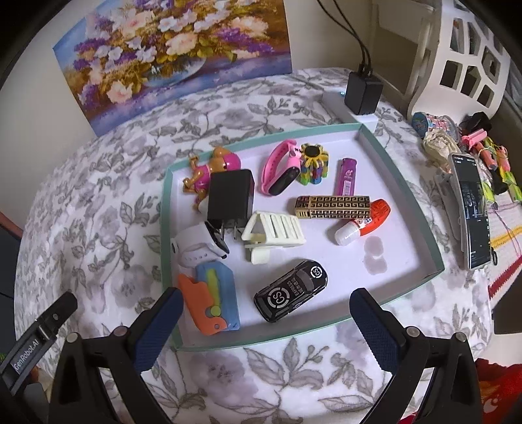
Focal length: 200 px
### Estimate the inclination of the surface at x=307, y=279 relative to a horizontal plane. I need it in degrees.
32 degrees

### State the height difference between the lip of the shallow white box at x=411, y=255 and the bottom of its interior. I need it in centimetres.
2 cm

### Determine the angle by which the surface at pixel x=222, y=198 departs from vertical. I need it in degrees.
85 degrees

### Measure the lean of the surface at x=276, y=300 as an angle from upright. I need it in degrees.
85 degrees

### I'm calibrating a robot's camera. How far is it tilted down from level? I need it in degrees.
61 degrees

